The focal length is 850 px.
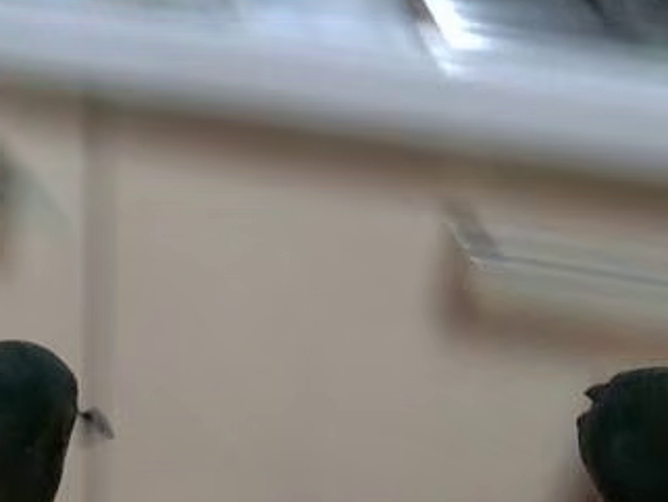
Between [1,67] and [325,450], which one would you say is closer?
[1,67]

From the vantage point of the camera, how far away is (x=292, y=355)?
50.0 cm

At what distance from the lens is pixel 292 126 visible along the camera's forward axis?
43.9 centimetres

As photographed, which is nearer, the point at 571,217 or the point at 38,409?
the point at 38,409

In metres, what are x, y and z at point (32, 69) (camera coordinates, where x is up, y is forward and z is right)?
(0.092, 0.427, -0.154)

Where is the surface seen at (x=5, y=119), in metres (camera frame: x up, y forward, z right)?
(0.070, 0.442, -0.175)

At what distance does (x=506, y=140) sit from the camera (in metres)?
0.432

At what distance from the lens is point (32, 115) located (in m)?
0.441

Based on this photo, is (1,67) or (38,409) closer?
(38,409)

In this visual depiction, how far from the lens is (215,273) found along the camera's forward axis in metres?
0.479

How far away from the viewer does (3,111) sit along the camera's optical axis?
17.29 inches

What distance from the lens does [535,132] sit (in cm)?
42.3

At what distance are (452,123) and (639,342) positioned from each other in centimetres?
16.5

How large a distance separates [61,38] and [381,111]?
160 millimetres

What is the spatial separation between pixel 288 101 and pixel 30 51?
129mm

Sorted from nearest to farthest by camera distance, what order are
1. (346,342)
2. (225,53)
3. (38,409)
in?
(38,409) < (225,53) < (346,342)

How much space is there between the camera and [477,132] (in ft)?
1.405

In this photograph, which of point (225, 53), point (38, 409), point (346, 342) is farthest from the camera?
point (346, 342)

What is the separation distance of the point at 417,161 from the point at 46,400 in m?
0.364

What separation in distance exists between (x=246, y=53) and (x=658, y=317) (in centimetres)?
26.0

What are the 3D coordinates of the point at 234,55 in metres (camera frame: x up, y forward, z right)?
(0.093, 0.409, -0.049)

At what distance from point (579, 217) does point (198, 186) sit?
7.87 inches

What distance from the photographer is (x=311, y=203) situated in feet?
1.498
